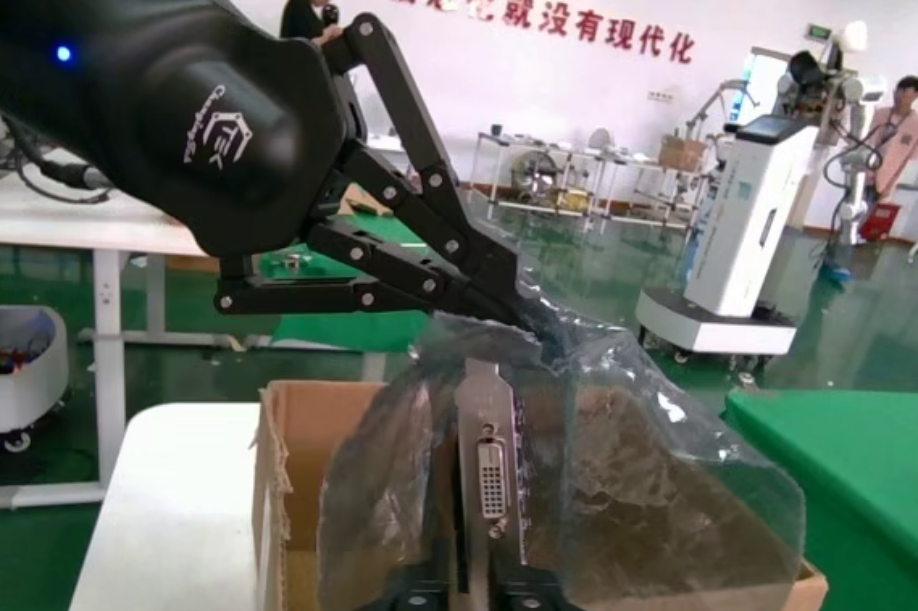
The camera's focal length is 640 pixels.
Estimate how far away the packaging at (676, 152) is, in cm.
519.4
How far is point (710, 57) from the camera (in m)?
5.465
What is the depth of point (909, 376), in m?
3.413
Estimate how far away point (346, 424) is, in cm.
49.9
